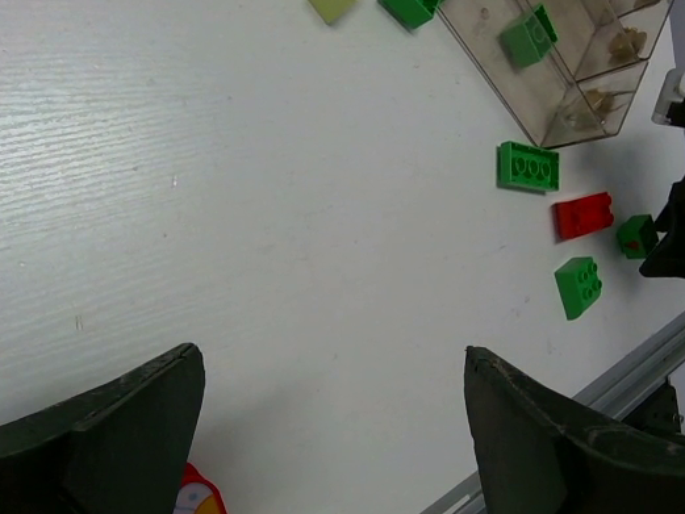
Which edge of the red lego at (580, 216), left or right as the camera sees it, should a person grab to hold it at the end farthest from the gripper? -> Right
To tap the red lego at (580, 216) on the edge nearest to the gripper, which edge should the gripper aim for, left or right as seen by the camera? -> Left
